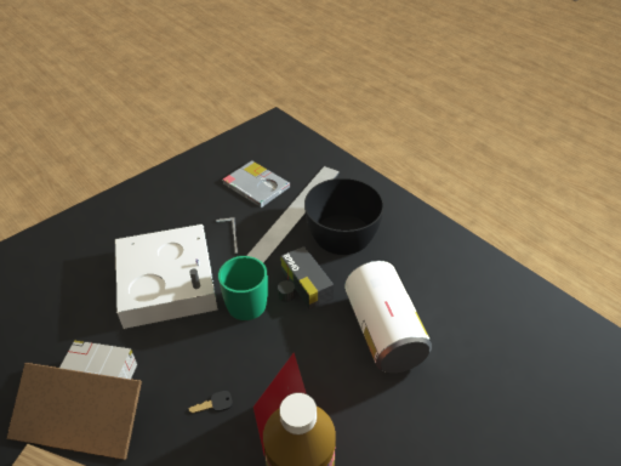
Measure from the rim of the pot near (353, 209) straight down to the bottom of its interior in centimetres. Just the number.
5.7
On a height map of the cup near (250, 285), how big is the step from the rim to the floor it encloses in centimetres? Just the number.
5.8
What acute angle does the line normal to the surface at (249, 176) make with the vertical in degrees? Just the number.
0
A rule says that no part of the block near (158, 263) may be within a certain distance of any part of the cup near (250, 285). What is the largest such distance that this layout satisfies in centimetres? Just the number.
0.9
